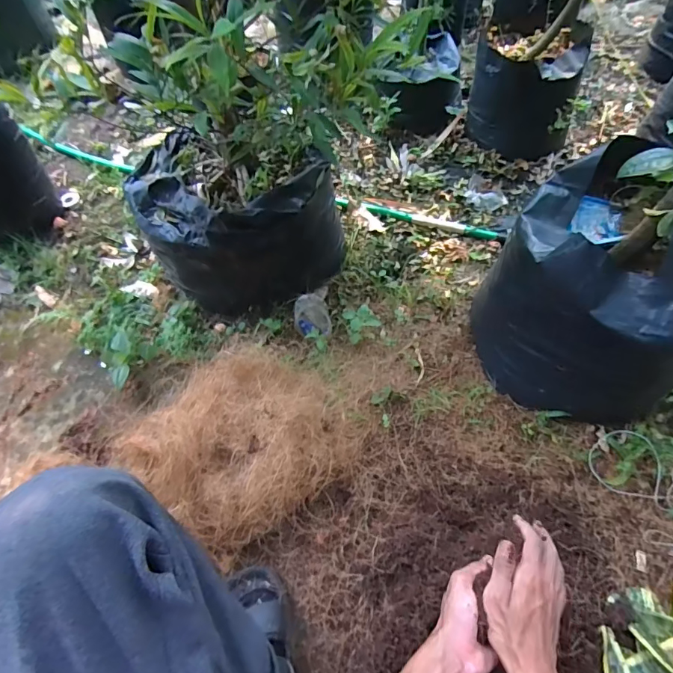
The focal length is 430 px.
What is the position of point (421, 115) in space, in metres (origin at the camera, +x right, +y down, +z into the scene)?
(0.253, -0.659, 1.275)

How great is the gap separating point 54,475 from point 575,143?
146.3 cm

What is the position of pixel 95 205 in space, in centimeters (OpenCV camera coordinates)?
(-67.5, -36.8, 119.7)

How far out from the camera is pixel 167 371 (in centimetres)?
81.3

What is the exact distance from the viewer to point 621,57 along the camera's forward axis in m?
1.538

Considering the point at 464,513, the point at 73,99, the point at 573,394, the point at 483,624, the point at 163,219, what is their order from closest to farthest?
1. the point at 483,624
2. the point at 464,513
3. the point at 573,394
4. the point at 163,219
5. the point at 73,99

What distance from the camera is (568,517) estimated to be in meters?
0.587

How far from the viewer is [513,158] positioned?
1.188 meters

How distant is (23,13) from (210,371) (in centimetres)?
190.7

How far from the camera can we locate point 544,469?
2.161ft

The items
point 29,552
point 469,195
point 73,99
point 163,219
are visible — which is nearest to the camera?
point 29,552

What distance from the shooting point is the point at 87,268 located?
1020 millimetres

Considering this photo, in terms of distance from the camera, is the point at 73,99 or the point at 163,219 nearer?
the point at 163,219

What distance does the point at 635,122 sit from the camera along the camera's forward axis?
50.69 inches

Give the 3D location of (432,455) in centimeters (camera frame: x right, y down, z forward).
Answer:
(15.2, 18.8, 67.7)

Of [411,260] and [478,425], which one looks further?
[411,260]

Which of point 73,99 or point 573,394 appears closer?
point 573,394

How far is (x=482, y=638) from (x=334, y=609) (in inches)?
9.11

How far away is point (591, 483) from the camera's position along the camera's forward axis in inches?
25.47

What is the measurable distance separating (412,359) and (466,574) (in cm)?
40.9

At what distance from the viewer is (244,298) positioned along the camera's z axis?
0.850 metres

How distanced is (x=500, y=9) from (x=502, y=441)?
1.681 metres

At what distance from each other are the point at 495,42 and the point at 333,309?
0.918 metres
